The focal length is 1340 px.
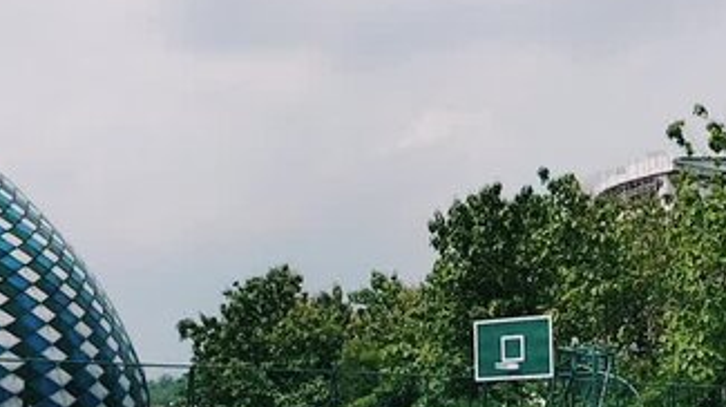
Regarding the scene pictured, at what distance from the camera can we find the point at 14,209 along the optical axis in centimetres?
4794

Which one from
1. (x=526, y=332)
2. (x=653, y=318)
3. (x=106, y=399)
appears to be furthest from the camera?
(x=653, y=318)

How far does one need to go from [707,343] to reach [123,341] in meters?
22.8

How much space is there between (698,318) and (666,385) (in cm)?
528

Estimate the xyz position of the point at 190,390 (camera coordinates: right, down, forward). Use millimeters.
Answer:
(-3627, 3936, 28194)

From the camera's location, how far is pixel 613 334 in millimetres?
49160

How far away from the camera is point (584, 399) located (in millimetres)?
32233

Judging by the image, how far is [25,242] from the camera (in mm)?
45861

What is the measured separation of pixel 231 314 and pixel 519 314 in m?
23.5

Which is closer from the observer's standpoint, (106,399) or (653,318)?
(106,399)

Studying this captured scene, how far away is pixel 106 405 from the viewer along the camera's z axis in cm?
4277

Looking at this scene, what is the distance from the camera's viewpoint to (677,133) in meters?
41.3

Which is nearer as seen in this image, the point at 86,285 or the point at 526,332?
the point at 526,332

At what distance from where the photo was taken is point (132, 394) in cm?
4551

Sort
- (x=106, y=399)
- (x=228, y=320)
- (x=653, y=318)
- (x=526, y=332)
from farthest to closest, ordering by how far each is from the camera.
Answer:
(x=228, y=320) → (x=653, y=318) → (x=106, y=399) → (x=526, y=332)

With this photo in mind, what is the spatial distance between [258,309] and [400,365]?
18.9m

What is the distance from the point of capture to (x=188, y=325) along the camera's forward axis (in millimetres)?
65890

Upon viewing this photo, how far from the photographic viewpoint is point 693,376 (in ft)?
126

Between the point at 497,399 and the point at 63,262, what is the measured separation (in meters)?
17.6

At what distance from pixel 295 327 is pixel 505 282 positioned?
1706 cm

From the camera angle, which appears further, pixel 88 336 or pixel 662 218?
pixel 662 218

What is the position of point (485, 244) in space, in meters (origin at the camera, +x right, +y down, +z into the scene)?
(4.05, 1.36, 43.99)

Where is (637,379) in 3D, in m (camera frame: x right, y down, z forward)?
(8.90, 5.67, 42.97)
